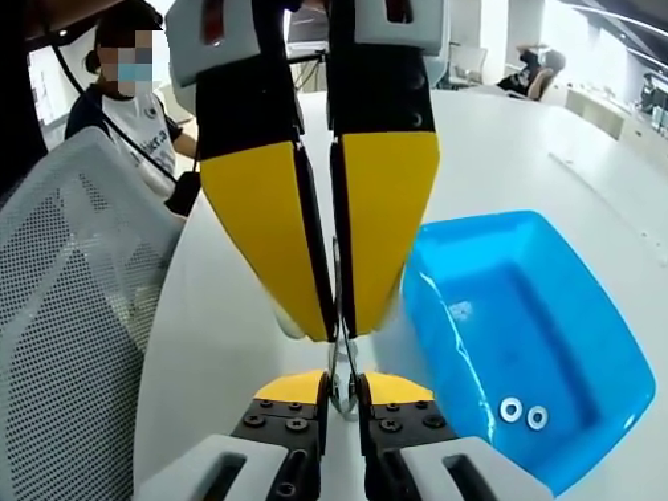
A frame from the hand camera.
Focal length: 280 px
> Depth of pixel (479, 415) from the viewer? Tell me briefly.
Roughly 0.093m from the viewpoint.
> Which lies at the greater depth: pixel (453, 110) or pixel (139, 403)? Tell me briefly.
Pixel (453, 110) is more distant.
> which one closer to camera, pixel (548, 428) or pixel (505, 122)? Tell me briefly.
The nearer one is pixel (548, 428).
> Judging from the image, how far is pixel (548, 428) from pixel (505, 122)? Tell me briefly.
Looks like 0.599m.
